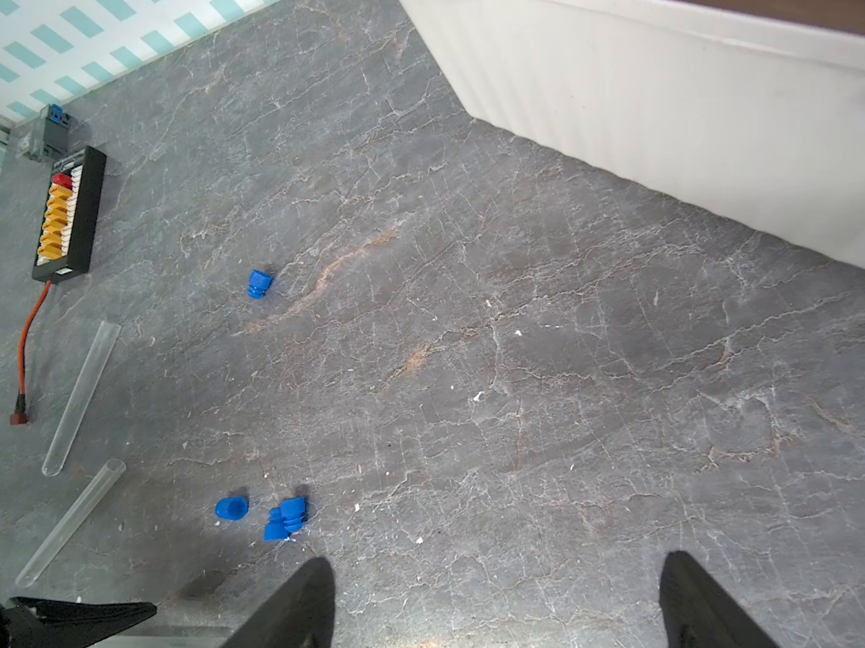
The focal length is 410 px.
> Along the gripper's pointing direction, would the blue stopper @ [258, 282] lie beyond a 0.2 m advance? True or false?
True
> what sideways move puts the gripper in line with the blue stopper @ [258, 282]?
0.202 m to the left, approximately.
